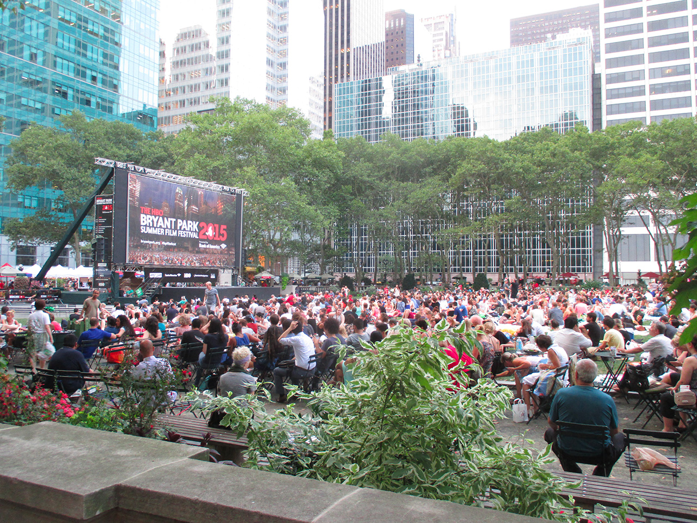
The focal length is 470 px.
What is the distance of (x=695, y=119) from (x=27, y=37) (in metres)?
72.0

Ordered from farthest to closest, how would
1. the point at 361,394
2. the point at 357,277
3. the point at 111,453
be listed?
1. the point at 357,277
2. the point at 361,394
3. the point at 111,453

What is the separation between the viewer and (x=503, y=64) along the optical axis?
76.2 metres

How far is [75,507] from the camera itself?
1649mm

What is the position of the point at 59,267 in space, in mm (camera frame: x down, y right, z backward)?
(423, -21418, -35000)

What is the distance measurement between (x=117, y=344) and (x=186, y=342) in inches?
68.2

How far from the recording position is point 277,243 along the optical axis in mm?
42656

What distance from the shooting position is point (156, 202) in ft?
85.2

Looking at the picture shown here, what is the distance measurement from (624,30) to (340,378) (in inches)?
3190

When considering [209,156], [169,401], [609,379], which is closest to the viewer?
[169,401]

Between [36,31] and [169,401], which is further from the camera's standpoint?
[36,31]

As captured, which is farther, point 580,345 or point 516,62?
point 516,62

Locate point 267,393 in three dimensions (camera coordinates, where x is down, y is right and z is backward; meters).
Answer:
(0.82, -0.51, -2.94)

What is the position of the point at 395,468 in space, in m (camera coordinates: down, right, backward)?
(0.98, 0.22, -2.24)

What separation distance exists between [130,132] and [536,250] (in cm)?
5218

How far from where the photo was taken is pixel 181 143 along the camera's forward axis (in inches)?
1633

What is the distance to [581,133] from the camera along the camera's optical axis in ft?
134

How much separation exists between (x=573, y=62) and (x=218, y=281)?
2535 inches

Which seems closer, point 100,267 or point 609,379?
point 609,379

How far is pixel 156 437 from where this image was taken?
3.49 m

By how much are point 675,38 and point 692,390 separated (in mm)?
79720

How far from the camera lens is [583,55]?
68812mm

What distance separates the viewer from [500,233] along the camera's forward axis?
55.5 m
